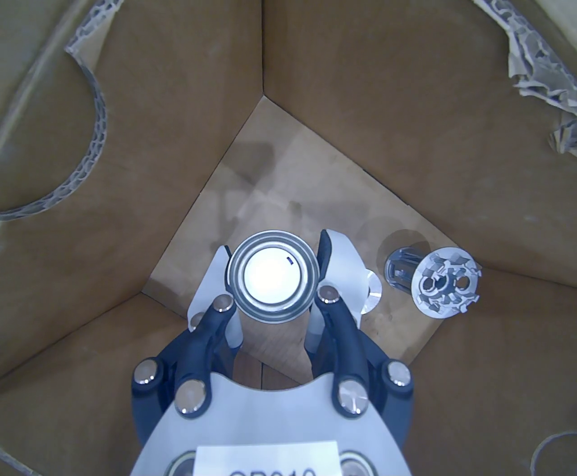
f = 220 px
<question>What's the camera depth reading for the box floor seen at (279,172)? Roughly is fine.</question>
<answer>8 inches.</answer>
<question>Camera distance of the upright round metal can seen at (272,281)? Roughly is fine.</question>
<answer>4 inches.</answer>
<question>Guess how far the flanged metal hub seen at (433,279) is from the lens. Roughly is fine.</question>
<answer>7 inches.</answer>
<question>the camera and the point at (462,256) more than 4.7 inches apart? Yes or no?</question>
<answer>Yes.</answer>
<question>From the viewpoint of this shot, is the point at (304,34) under 2 inches away? Yes or no?</question>
<answer>No.</answer>
